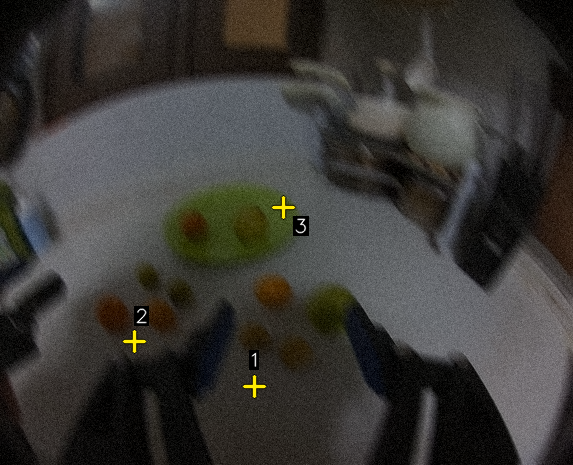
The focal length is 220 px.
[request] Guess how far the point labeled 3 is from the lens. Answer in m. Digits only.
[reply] 0.374
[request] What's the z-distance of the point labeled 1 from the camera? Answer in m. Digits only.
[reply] 0.167
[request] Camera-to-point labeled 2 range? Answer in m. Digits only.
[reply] 0.182
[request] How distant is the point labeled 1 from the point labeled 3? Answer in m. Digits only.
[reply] 0.283
